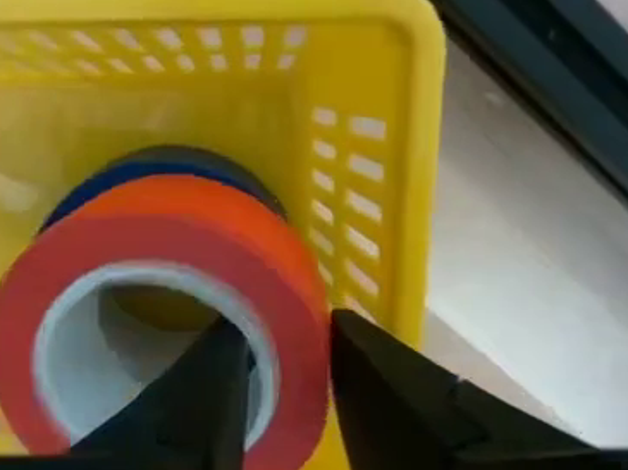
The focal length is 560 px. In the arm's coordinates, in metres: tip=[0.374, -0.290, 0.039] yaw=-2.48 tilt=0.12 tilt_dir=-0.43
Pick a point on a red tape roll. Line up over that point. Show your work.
Red tape roll: at (217, 231)
Going straight down, the gripper lands at: (301, 341)
Gap right in the picture ≈ -0.015 m
Gap up in the picture ≈ 0.025 m
Picture right, in the arm's axes = (cos(yaw), sin(yaw)) = (cos(-2.48), sin(-2.48)) = (-0.789, -0.614)
Picture up, in the arm's axes = (-sin(yaw), cos(yaw)) = (0.614, -0.789)
Move = gap right · picture right + gap up · picture up = -0.015 · (-0.789, -0.614) + 0.025 · (0.614, -0.789) = (0.027, -0.011) m
Goal = tip + move = (0.374, -0.290) + (0.027, -0.011) = (0.401, -0.301) m
Length of the move = √(0.027² + (-0.011)²) = 0.029 m
Lined up before moving (within 0.02 m)? 0.029 ≥ 0.02, so no
